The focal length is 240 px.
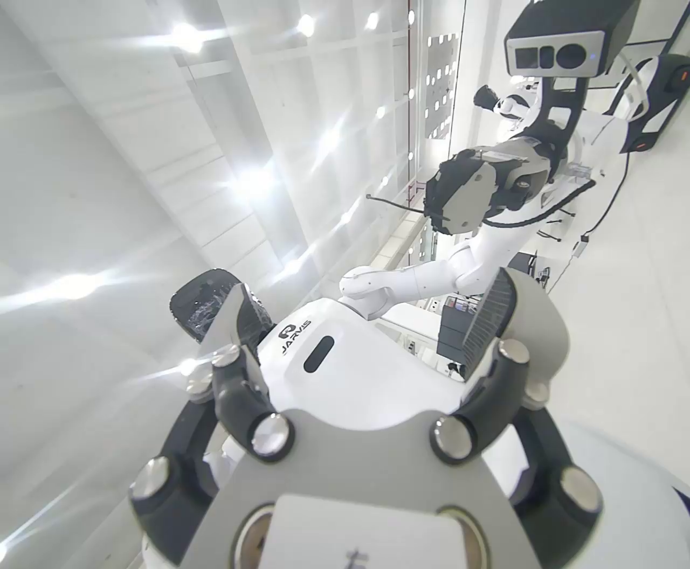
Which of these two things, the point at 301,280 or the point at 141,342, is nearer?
the point at 141,342

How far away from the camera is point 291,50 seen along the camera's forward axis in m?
4.263

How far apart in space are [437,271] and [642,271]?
215.1cm

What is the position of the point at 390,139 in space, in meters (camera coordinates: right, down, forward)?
(0.687, -3.532, 6.700)

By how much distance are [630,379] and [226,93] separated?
5.688m

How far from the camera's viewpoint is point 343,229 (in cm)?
632.6

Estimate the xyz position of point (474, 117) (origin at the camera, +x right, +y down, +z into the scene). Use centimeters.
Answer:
(296.6, -408.1, 657.6)

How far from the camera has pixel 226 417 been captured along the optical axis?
62mm

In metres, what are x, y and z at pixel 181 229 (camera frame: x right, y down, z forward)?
(-2.987, -0.583, 3.877)

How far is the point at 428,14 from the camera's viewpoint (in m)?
6.065

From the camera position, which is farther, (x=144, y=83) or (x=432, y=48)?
(x=432, y=48)

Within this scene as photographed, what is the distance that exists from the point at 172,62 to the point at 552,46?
194.52 inches

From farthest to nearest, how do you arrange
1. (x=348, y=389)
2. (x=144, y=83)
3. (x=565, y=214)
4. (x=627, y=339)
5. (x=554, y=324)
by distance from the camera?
(x=565, y=214)
(x=144, y=83)
(x=627, y=339)
(x=348, y=389)
(x=554, y=324)

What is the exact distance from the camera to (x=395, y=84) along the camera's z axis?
632.5 cm

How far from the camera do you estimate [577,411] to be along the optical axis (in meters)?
2.013

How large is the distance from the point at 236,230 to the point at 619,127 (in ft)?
16.493

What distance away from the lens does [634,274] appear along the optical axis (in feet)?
5.896

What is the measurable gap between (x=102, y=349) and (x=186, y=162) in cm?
301.2

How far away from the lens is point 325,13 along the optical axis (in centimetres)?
448.7

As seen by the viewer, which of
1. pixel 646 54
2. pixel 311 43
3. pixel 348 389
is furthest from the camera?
pixel 311 43

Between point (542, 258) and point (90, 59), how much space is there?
7117mm

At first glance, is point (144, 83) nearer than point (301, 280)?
Yes

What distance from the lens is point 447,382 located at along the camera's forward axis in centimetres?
39.1
